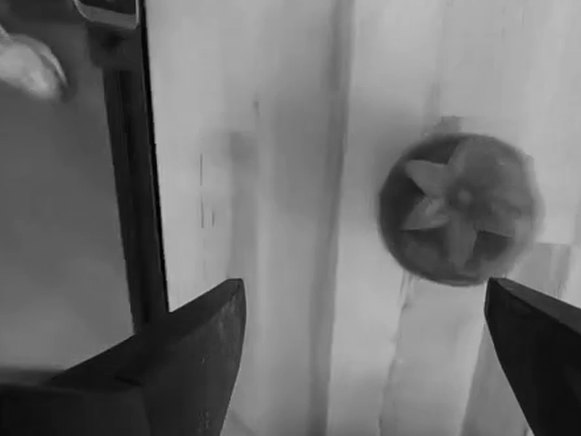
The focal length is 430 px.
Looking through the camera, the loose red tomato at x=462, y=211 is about 0.153 m away.
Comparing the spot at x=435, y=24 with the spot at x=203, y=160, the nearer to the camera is the spot at x=435, y=24.
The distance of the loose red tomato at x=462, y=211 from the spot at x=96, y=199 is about 0.184 m.
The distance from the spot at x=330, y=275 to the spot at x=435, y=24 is 0.136 m.
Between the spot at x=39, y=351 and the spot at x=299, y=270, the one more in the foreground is the spot at x=299, y=270.
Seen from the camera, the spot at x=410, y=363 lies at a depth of 0.250 m.
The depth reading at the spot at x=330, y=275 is 0.236 m.
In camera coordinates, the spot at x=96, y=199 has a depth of 0.235 m.
